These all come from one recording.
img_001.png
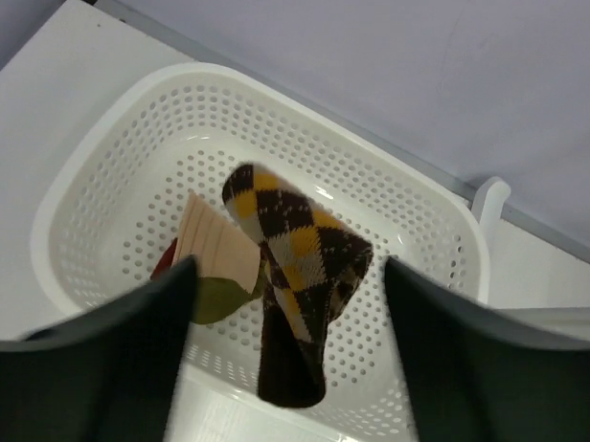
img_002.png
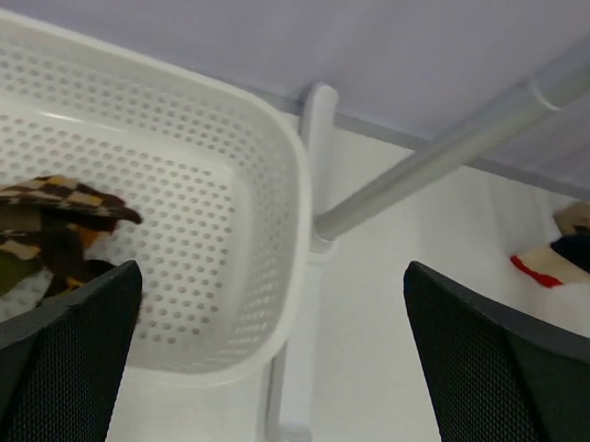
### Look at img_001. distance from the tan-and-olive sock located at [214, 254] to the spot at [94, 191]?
0.109 metres.

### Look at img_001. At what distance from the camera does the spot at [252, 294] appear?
0.332 metres.

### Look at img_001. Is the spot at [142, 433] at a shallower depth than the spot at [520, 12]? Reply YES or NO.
YES.

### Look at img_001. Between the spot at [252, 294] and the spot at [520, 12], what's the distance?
0.317 metres.

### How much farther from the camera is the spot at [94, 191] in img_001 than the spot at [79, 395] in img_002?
0.201 metres.

